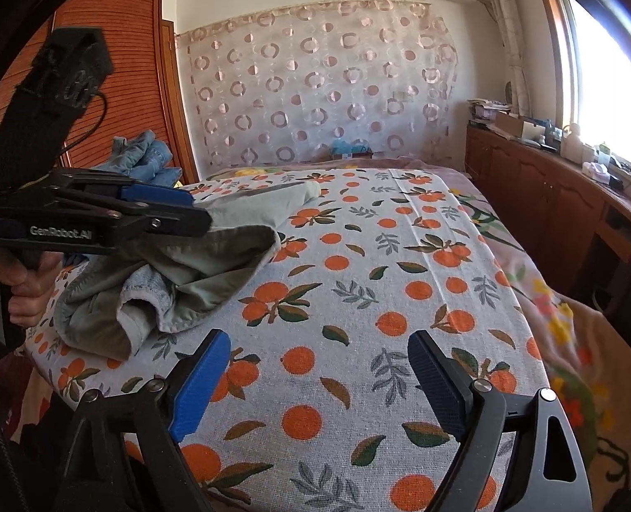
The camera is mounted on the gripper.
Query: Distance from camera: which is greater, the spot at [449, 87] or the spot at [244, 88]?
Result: the spot at [244, 88]
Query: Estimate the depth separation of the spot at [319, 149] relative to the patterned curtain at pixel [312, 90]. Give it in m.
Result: approx. 0.28 m
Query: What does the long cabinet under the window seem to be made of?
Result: It seems to be made of reddish-brown wood.
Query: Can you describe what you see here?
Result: Grey-green clothing lies crumpled on a bed with an orange-and-leaf print, with black gripper jaws in front, a hand holding another gripper at the left, a circle-patterned curtain behind and a wooden cabinet by a bright window.
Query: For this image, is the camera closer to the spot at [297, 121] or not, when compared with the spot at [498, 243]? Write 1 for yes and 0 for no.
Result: 0
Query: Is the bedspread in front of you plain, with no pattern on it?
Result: No, it is printed with oranges and leaves.
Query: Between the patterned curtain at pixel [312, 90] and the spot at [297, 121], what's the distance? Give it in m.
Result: approx. 0.29 m
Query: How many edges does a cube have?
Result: Twelve edges
